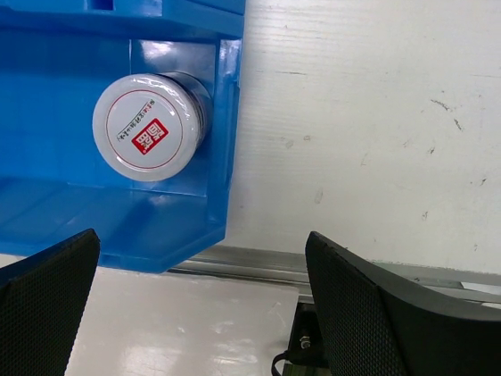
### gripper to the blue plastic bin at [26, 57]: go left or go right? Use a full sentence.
Compared with the jaws, the blue plastic bin at [26, 57] is off to the left.

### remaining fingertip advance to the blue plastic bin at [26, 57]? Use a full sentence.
Only counting the approach direction, the blue plastic bin at [26, 57] is forward of the fingertip plane by 185 mm.

